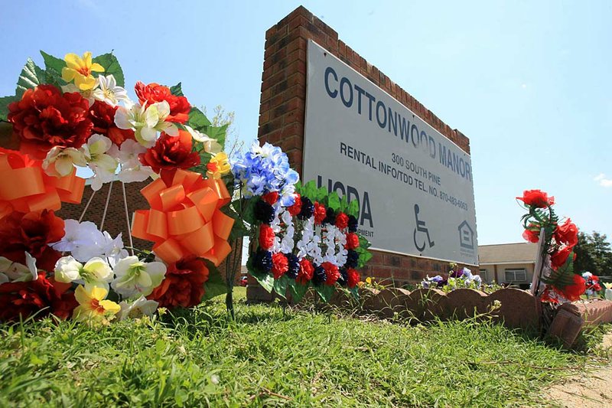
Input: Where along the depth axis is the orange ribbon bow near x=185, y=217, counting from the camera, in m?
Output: 0.984 m.
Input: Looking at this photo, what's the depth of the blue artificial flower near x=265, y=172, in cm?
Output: 120.6 cm.
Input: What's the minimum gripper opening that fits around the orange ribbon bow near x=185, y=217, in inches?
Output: 8.2 in.
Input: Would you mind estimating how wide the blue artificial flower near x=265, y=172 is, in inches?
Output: 7.4 in.
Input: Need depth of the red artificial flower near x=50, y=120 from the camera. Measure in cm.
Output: 89.3 cm.
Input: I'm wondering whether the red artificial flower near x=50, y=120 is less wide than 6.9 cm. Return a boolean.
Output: False
